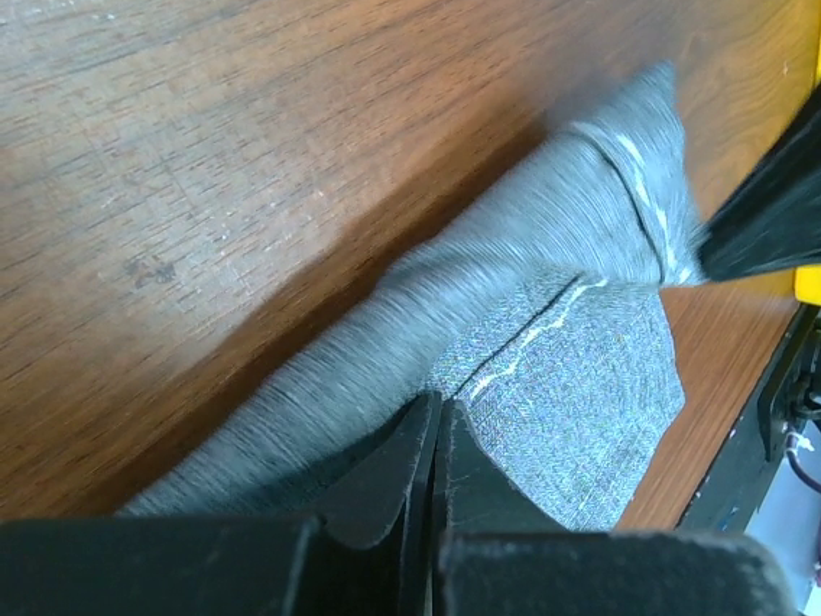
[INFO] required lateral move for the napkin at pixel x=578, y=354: right
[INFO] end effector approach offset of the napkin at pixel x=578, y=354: 1.4 inches
